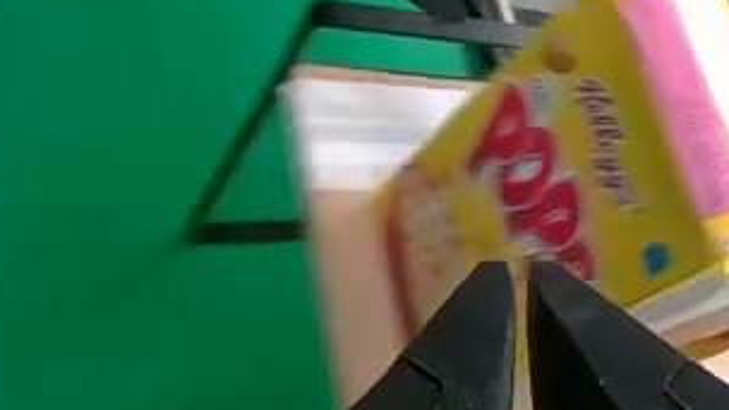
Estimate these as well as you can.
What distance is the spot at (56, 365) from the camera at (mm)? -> 347 mm
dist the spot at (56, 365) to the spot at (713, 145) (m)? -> 0.287 m
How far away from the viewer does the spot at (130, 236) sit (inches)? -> 15.1 in
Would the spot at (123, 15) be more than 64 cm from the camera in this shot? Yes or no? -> no
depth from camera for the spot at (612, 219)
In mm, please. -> 164 mm
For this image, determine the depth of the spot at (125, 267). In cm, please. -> 37.5 cm
